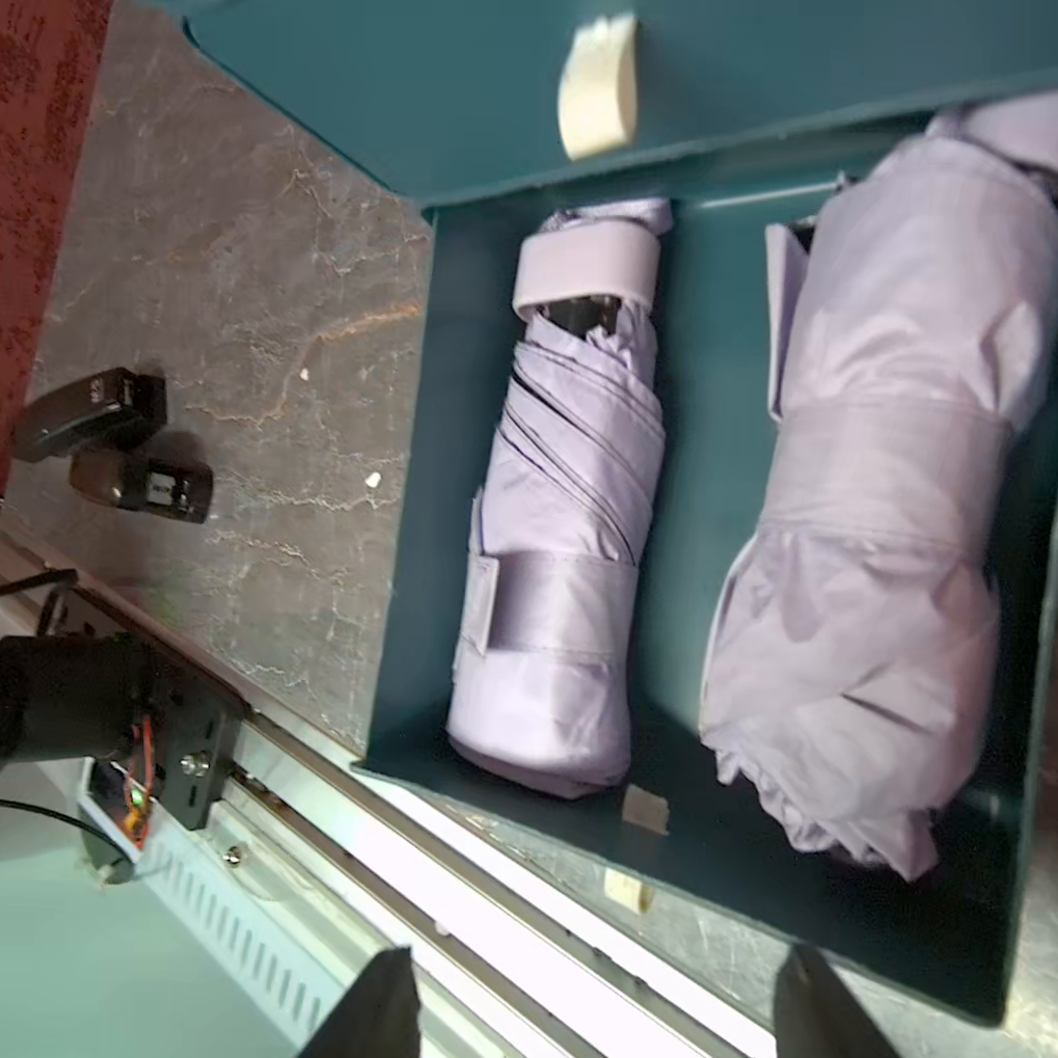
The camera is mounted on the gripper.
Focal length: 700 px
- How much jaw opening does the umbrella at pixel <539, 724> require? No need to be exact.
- about 6 centimetres
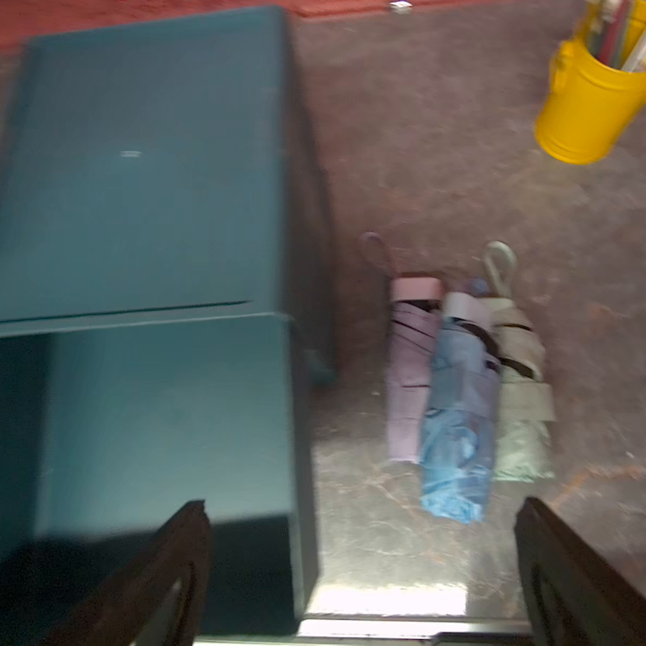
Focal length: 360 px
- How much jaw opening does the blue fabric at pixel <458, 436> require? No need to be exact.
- about 5 centimetres
